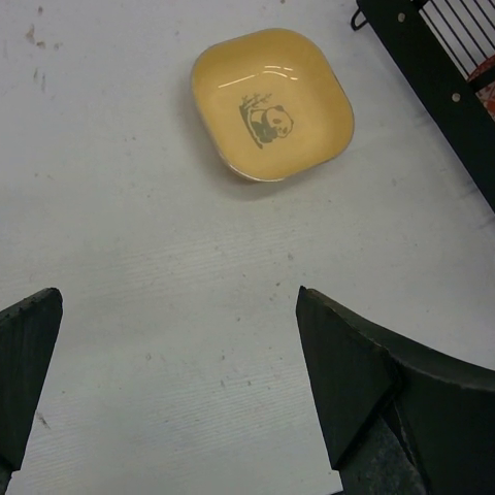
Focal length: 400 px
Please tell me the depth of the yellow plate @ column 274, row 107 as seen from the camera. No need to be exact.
around 41 centimetres
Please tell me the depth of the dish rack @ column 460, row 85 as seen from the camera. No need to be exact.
around 37 centimetres
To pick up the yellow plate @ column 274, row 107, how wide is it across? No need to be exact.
around 13 centimetres
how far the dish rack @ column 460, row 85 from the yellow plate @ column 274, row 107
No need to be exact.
around 17 centimetres
